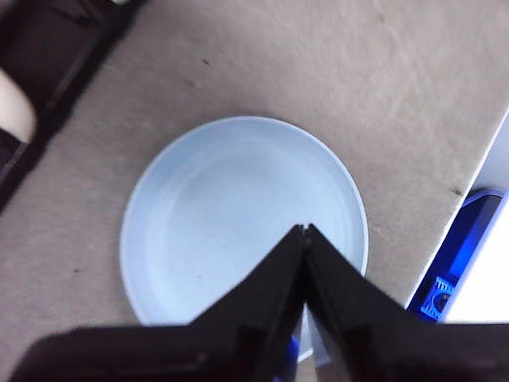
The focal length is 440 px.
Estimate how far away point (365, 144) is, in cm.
37.3
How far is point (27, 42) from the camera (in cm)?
43.4
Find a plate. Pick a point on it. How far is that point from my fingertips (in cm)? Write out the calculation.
Where the fingertips would meet: pixel (307, 255), depth ≈ 12.3 cm
Plate: pixel (220, 197), depth ≈ 37.5 cm
Ahead = object depth − fingertip depth = 37.5 − 12.3 = 25.2 cm
Right of the fingertips ≈ -7.2 cm
Down from the fingertips ≈ 1.1 cm
Total distance = √(ahead² + right² + down²) = √(25.2² + (-7.2)² + 1.1²) = 26.2 cm
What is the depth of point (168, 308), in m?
0.359
